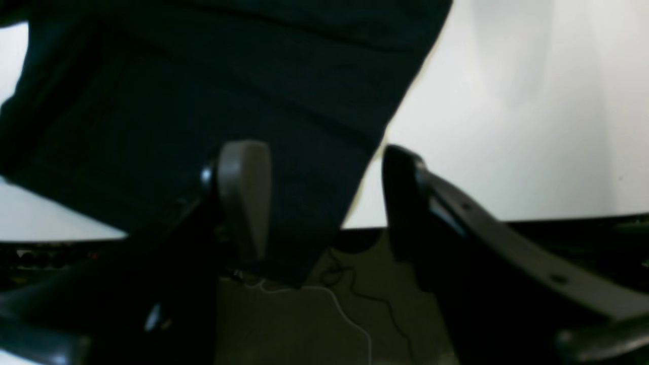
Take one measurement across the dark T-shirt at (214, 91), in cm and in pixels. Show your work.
Real span ≈ 21.8 cm
Edge pixels: (29, 31), (378, 145)
Apparent span = √((378 − 29)² + (145 − 31)²) = 367 px
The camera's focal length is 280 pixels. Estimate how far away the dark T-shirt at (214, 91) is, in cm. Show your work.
Distance = focal length × real span ÷ apparent span = 280 × 21.8 ÷ 367 = 16.6 cm
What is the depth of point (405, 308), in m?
0.956
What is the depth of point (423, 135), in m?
0.205
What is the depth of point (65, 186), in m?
0.148
